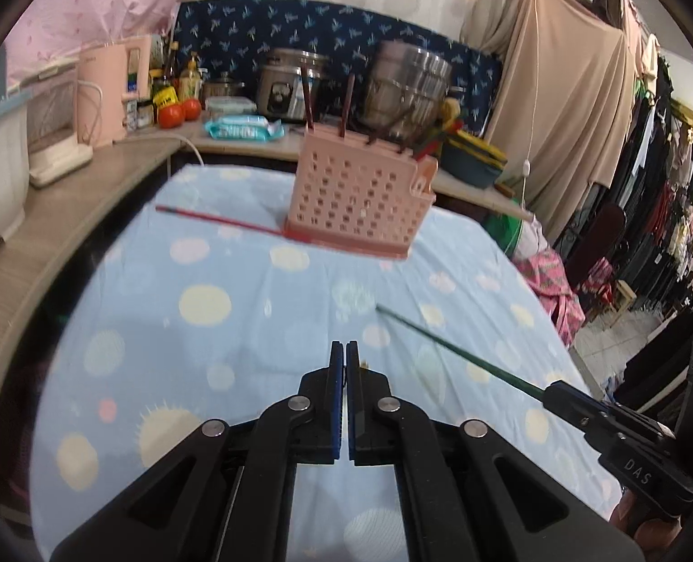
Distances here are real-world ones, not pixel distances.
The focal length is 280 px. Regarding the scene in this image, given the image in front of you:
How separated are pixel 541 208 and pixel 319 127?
1.369 meters

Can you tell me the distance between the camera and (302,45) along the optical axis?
2.603 ft

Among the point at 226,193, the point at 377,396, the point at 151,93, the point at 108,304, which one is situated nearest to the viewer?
the point at 377,396

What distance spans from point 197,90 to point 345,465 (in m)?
1.126

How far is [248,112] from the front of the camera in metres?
0.653

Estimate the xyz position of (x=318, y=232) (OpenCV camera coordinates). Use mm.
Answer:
(-36, -64, 362)

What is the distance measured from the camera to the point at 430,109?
0.739 meters

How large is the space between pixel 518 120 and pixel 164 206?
1.350m

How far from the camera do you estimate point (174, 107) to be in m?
0.545

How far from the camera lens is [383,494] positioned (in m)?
0.164

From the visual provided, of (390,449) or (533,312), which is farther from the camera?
(533,312)

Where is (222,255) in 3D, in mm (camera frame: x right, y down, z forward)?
(-143, -29, 296)

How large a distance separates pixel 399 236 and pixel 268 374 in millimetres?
257

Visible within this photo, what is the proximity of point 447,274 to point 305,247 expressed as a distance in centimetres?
21.5

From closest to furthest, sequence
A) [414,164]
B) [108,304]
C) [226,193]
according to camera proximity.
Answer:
[108,304], [414,164], [226,193]

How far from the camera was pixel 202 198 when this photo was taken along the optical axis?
37.0 centimetres

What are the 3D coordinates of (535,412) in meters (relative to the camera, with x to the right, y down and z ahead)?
(0.226, 0.158, 0.249)

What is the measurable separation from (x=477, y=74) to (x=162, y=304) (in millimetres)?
1357

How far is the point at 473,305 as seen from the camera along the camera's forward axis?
0.364m

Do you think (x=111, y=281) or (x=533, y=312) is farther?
(x=533, y=312)

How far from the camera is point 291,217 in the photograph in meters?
0.350

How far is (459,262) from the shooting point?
44.9cm

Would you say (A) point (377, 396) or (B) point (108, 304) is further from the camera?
(B) point (108, 304)
